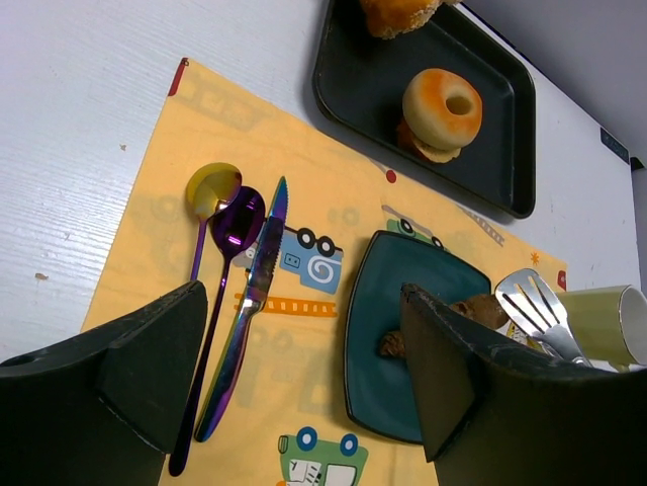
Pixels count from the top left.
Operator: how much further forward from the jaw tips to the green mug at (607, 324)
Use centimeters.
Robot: 11.4 cm
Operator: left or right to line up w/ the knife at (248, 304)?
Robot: left
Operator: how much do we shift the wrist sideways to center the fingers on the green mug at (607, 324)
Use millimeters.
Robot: right: 303 mm
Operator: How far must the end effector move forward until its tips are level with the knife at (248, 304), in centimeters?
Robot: 8.0 cm
